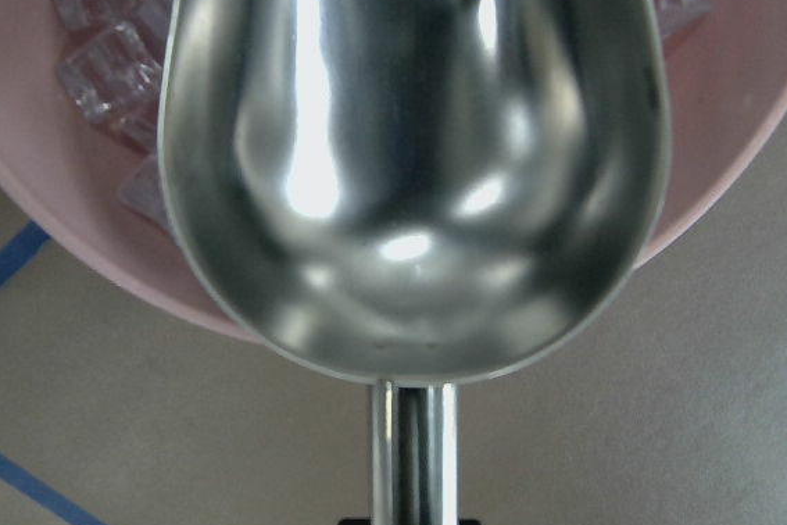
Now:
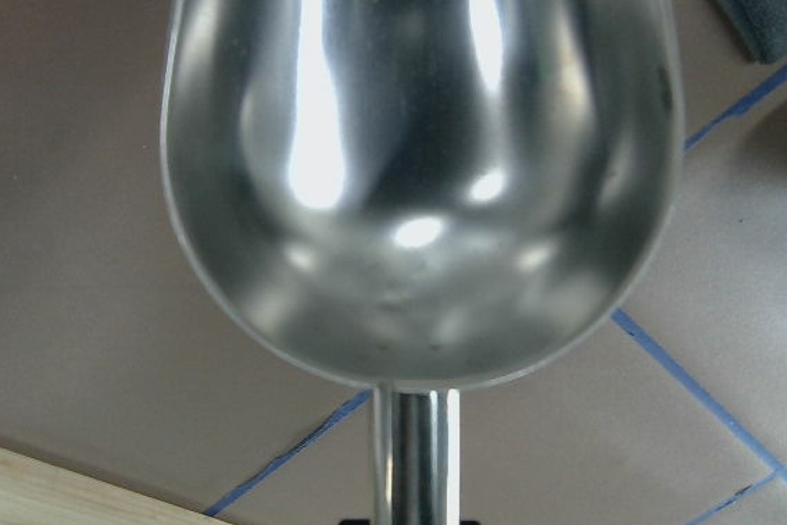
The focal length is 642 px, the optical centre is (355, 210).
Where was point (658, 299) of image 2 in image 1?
out of view
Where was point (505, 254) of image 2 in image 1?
moved
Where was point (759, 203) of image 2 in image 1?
out of view
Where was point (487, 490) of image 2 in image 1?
out of view
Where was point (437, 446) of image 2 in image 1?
on the gripper
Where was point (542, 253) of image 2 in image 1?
moved
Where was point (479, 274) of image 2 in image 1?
moved
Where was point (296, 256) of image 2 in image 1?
moved
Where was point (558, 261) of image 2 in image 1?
moved
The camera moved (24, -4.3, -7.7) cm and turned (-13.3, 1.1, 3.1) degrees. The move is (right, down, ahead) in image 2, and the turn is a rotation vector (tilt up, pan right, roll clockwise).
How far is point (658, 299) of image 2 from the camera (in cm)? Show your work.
Match in image 1: out of view, so can't triangulate
Estimated depth ≈ 45.1 cm
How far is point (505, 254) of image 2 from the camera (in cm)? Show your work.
Match in image 1: it moved, so can't triangulate
Estimated depth ≈ 12.9 cm
